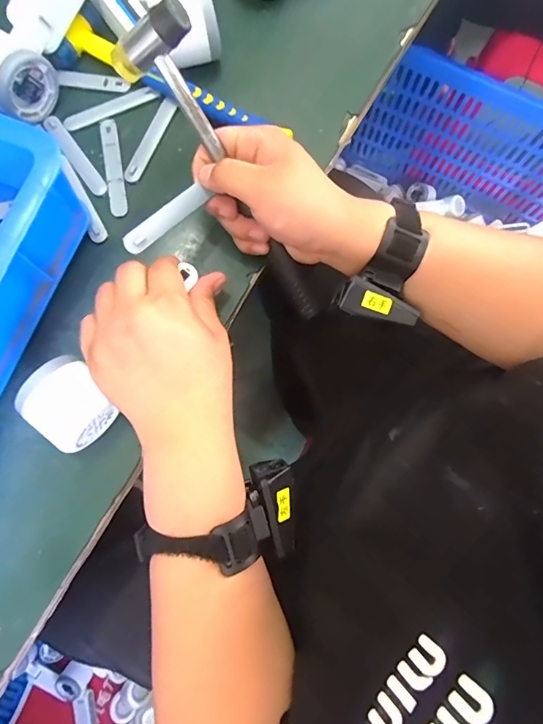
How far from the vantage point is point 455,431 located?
1.045 ft

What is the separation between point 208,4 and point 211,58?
0.131ft

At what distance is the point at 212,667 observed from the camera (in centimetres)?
28.2

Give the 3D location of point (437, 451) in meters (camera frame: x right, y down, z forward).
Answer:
(0.123, 0.066, 0.320)

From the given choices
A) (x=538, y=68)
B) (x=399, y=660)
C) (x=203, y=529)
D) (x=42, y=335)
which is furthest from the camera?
(x=538, y=68)

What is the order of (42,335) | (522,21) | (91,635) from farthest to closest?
1. (522,21)
2. (91,635)
3. (42,335)

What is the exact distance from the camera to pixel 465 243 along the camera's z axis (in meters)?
0.34

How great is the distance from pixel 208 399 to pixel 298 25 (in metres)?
0.45

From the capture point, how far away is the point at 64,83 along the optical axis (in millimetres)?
406

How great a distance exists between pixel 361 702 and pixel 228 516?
0.12 metres

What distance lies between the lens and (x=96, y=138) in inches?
15.84

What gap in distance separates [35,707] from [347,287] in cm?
123.6

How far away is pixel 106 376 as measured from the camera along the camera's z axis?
0.959 feet

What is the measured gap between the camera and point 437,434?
0.33m

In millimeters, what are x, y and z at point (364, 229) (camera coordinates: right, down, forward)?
(70, -101, 329)

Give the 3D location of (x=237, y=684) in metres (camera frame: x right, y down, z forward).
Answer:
(-0.022, 0.208, 0.278)

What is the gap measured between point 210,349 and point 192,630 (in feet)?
0.62

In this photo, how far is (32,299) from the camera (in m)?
0.35

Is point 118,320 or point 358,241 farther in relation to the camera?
point 358,241

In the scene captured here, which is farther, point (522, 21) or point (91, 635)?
point (522, 21)

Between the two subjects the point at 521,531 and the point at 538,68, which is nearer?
the point at 521,531

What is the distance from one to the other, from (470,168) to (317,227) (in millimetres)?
900

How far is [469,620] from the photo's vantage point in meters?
0.21
